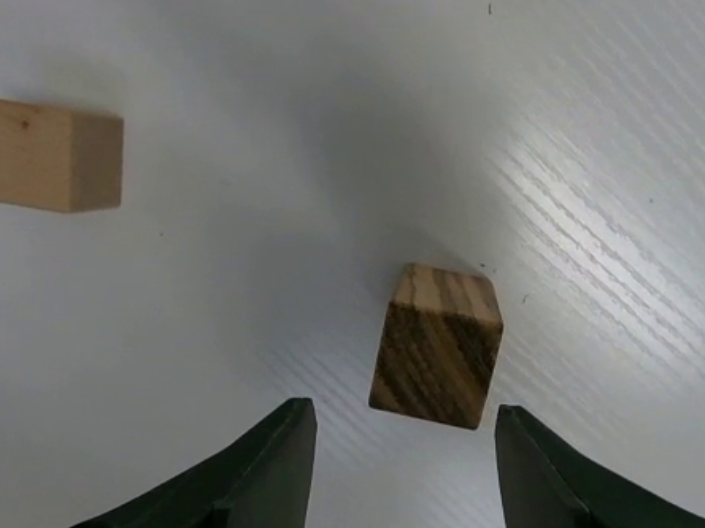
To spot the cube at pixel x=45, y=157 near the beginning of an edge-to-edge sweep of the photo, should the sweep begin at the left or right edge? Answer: left
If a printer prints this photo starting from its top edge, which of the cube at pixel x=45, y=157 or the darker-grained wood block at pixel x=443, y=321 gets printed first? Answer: the cube
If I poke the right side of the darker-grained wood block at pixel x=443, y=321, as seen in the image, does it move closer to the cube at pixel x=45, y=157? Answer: yes
